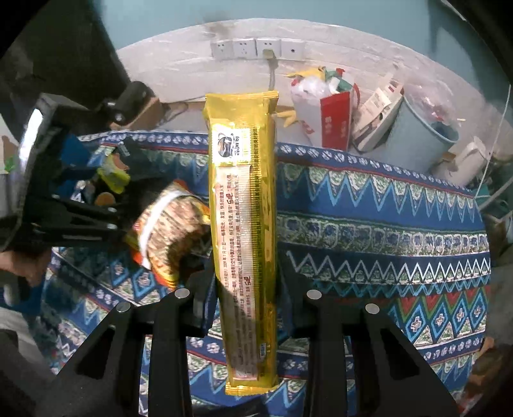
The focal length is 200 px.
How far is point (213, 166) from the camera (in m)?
0.094
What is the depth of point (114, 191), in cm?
17.8
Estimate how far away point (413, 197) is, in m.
0.155
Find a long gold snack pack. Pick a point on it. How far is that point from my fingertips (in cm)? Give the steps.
Where the fingertips would meet: pixel (250, 262), depth ≈ 12.9 cm
Long gold snack pack: pixel (241, 123), depth ≈ 9.2 cm
Forward = object depth − fingertip depth = 9.2 − 12.9 = -3.7 cm
Right of the fingertips ≈ -0.5 cm
Down from the fingertips ≈ -7.8 cm
Distance = √(forward² + right² + down²) = √((-3.7)² + (-0.5)² + (-7.8)²) = 8.6 cm
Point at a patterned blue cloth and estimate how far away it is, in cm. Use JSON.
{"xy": [394, 238], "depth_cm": 15.5}
